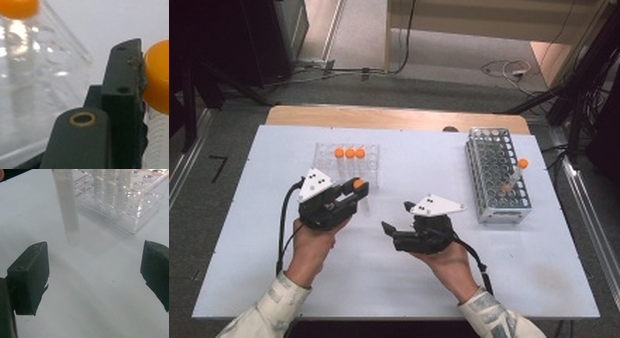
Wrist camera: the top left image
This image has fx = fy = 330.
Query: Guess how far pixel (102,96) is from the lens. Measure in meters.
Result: 0.078 meters
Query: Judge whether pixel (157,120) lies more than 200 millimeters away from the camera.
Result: No
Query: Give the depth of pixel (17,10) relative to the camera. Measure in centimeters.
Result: 17.1 centimeters
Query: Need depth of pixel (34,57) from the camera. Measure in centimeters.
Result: 20.4 centimeters
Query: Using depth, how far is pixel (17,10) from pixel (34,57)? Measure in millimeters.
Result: 39 millimeters
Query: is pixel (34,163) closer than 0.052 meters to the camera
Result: No
